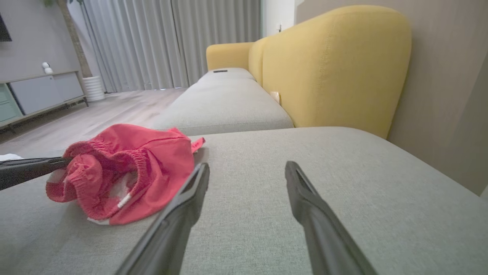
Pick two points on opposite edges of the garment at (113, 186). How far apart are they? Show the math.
Actual size ≈ 13.0 cm
Endpoints: (95, 221), (145, 128)
Size in the image = √((145 − 95)² + (221 − 128)²) = 106 px
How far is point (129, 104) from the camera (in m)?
2.65
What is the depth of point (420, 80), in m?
0.55
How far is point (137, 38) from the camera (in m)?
3.27
